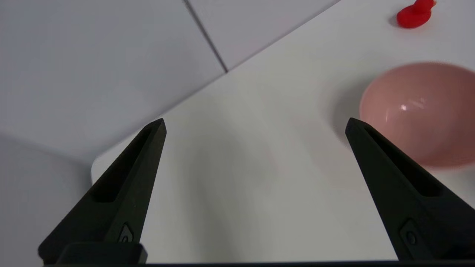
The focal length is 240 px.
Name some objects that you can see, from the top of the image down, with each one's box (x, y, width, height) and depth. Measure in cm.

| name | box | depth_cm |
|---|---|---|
| red plastic object | [396, 0, 40, 29] | 39.8 |
| pink bowl | [360, 62, 115, 106] | 33.4 |

